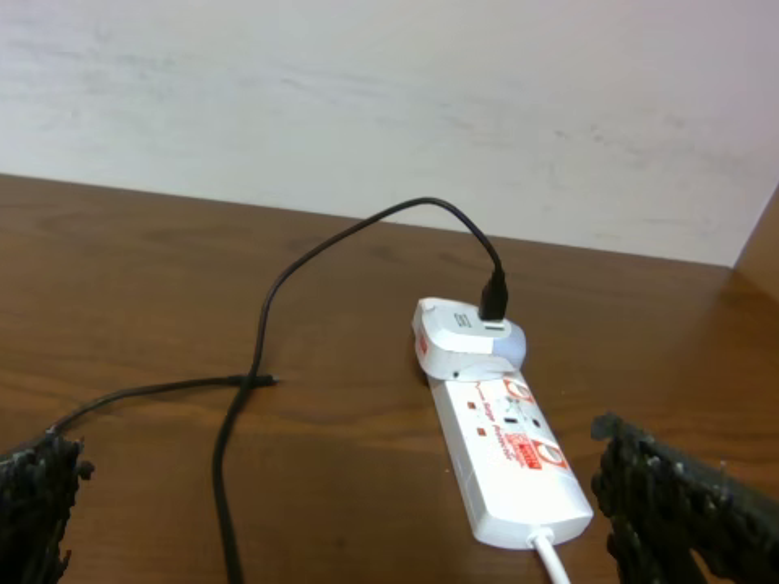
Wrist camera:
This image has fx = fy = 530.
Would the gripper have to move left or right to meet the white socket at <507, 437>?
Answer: right
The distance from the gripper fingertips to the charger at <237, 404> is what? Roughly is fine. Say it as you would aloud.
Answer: twenty-four centimetres
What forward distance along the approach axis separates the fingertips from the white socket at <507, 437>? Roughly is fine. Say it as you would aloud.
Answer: seventeen centimetres
